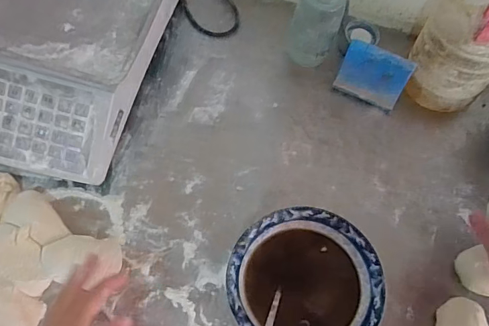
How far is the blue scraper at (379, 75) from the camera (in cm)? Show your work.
Opposite edges: (341, 61), (404, 88)
Real size ~ 10.1 cm
Size in pixels = sqrt((404 - 341)**2 + (88 - 61)**2) = 69 px
Focal length ~ 420 px
Depth = focal length * real size / size in pixels = 420 * 10.1 / 69 = 61.5 cm
